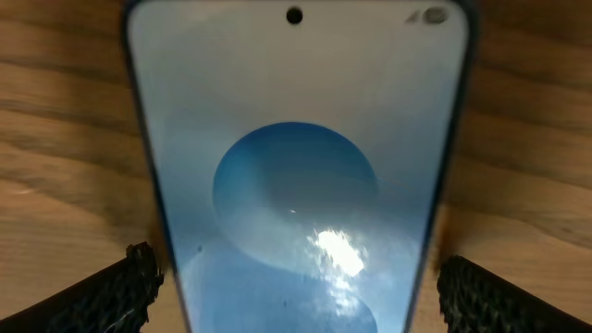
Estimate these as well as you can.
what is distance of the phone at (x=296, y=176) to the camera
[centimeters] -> ~7.6cm.
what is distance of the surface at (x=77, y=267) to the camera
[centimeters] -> ~10.1cm.
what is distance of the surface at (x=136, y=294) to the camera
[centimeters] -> ~8.9cm.
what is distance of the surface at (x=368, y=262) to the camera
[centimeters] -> ~8.7cm.
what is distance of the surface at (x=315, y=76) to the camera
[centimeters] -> ~6.6cm.
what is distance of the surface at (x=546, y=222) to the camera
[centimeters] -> ~9.1cm.
